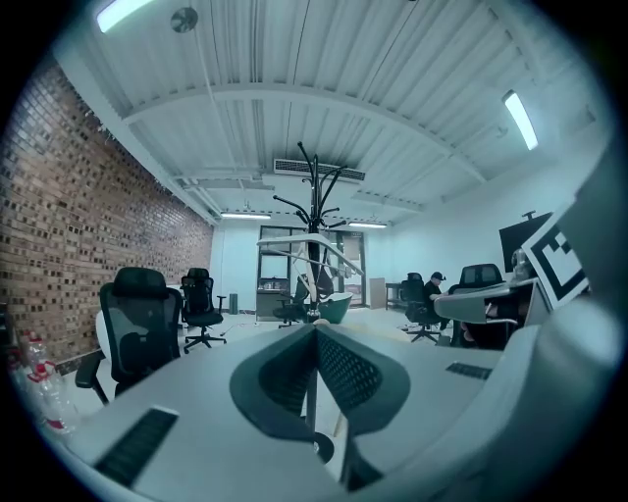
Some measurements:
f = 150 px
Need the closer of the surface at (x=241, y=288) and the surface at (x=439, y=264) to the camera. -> The surface at (x=439, y=264)
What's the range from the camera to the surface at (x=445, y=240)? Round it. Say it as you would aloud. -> Three hundred fifty-two centimetres
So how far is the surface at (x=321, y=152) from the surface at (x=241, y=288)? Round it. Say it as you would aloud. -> Four hundred seventy-nine centimetres
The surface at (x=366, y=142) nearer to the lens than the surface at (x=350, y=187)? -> Yes
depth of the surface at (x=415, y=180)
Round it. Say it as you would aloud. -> Three hundred ten centimetres
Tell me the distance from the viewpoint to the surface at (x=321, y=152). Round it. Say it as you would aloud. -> Two hundred fifty-three centimetres
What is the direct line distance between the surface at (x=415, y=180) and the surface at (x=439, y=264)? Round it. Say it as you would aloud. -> Two hundred fifty-eight centimetres
